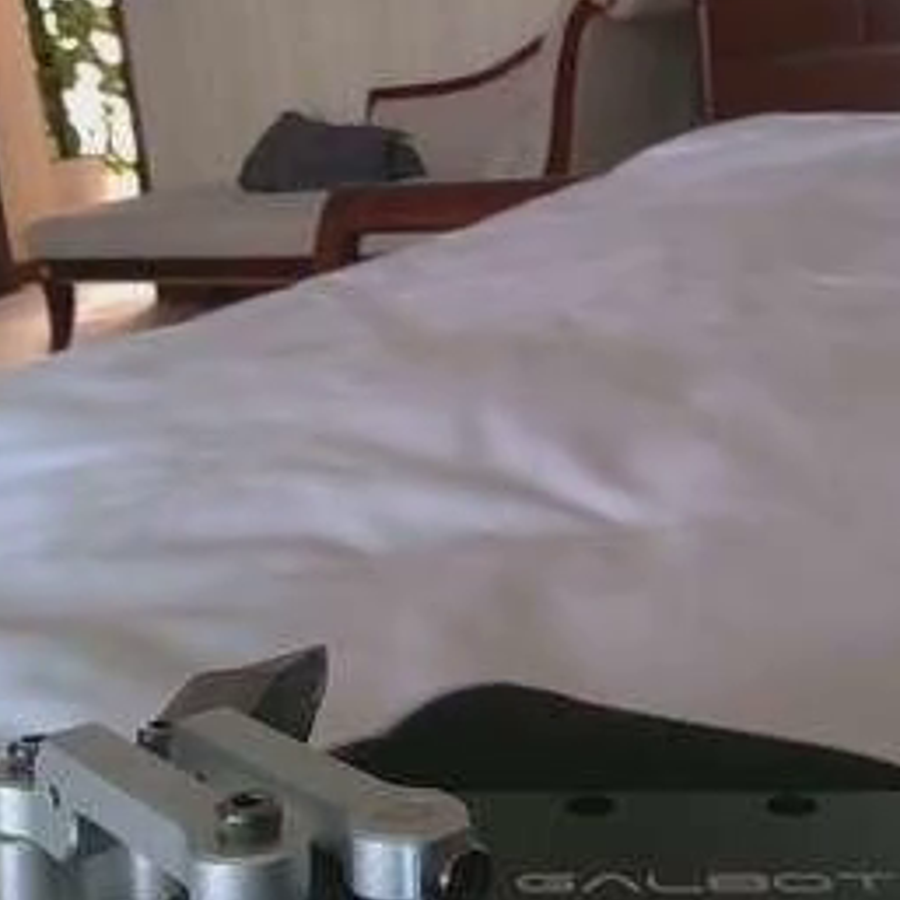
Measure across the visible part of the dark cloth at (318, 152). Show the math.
Real size ≈ 44.7 cm
Edge pixels: (250, 152), (414, 152)
Size in pixels = 414 - 250 = 164 px
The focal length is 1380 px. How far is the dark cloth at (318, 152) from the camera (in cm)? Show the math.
Depth = focal length · real size / size in pixels = 1380 · 44.7 / 164 = 376.1 cm
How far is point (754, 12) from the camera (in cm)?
299.5
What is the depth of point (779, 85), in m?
3.008
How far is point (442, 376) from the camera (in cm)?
53.5
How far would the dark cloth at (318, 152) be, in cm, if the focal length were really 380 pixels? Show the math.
Depth = focal length · real size / size in pixels = 380 · 44.7 / 164 = 103.6 cm
